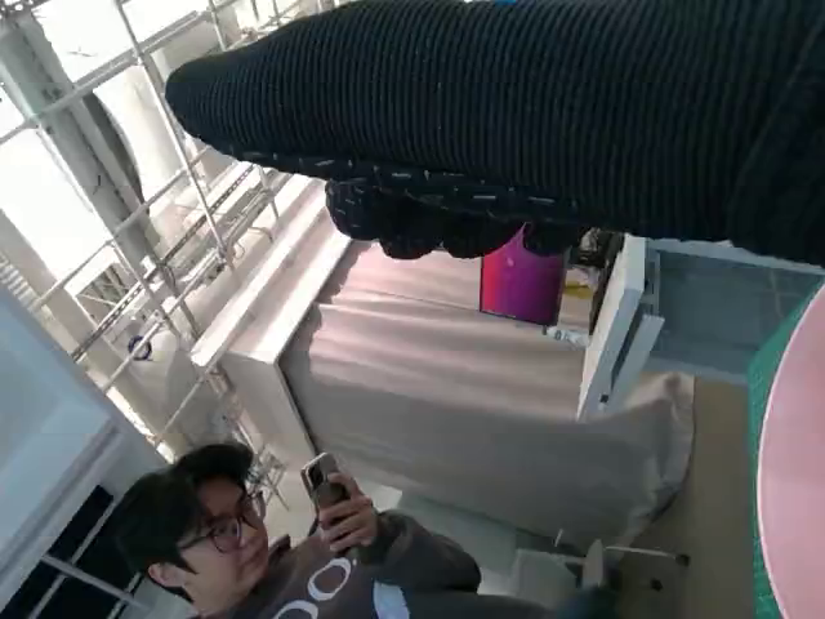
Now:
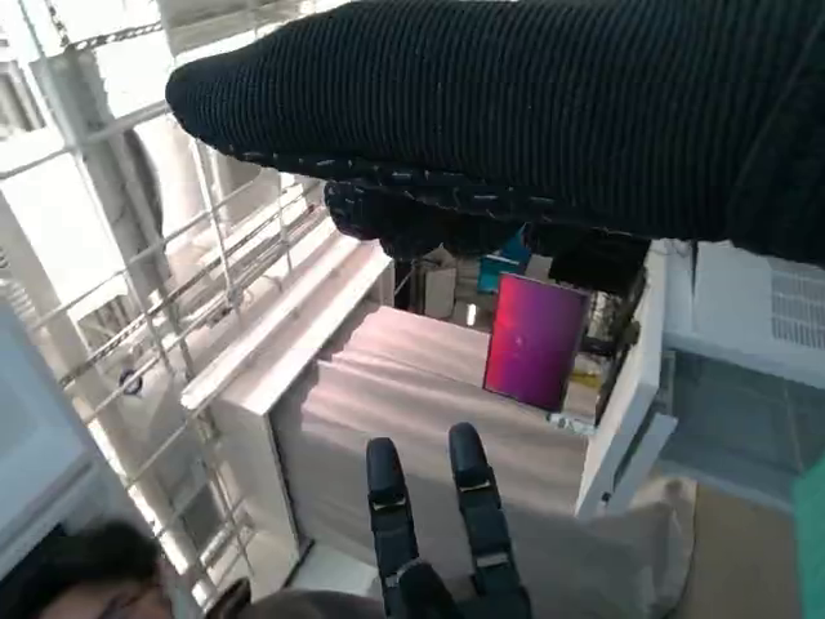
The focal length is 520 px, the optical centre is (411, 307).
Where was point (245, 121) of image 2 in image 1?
on the gripper
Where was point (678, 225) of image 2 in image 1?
on the gripper
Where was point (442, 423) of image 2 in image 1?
[446, 349]
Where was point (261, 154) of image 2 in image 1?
on the gripper
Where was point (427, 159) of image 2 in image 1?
on the gripper
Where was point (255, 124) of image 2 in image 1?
on the gripper
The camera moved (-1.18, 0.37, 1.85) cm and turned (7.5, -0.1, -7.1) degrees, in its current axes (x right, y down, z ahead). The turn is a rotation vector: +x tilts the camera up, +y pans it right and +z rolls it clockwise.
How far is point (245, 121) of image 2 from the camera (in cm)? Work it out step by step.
Match in image 1: it moves with the camera, so can't triangulate
Depth ≈ 7.8 cm
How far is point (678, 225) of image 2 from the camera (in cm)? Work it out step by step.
Match in image 1: it moves with the camera, so can't triangulate
Depth ≈ 6.0 cm
